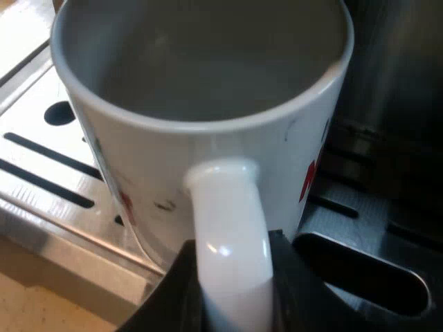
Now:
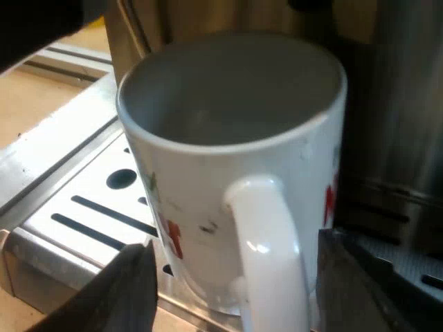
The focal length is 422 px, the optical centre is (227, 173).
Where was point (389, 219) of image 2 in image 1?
[357, 164]
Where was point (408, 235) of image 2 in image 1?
[376, 181]
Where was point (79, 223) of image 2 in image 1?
[14, 166]
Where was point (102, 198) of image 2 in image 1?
[40, 137]
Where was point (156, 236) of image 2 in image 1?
[106, 182]
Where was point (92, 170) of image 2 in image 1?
[27, 102]
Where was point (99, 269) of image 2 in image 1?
[41, 220]
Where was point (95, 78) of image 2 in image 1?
out of view
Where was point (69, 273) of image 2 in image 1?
[6, 224]
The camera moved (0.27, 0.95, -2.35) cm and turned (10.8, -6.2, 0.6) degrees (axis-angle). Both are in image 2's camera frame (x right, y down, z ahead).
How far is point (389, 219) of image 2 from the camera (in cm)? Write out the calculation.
In image 1: (357, 164)
Lens distortion: small
With the camera's turn undone = (357, 164) rotated by (-10.8, 6.2, -0.6) degrees = (412, 244)
Shift in y = 244 - 219 = 25 px
Pixels from centre = 244 - 173 = 71 px
Depth = (focal length * move down - pixels from centre * move ahead) / shift = (422 * 0.95 - 71 * (-2.35)) / 25 = (400.9 - (-166.85)) / 25 = 567.75 / 25 = 22.7 cm
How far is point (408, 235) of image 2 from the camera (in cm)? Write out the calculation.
In image 1: (376, 181)
Lens distortion: small
With the camera's turn undone = (376, 181) rotated by (-10.8, 6.2, -0.6) degrees = (434, 262)
Shift in y = 262 - 235 = 27 px
Pixels from centre = 262 - 173 = 89 px
Depth = (focal length * move down - pixels from centre * move ahead) / shift = (422 * 0.95 - 89 * (-2.35)) / 27 = (400.9 - (-209.15)) / 27 = 610.05 / 27 = 22.6 cm
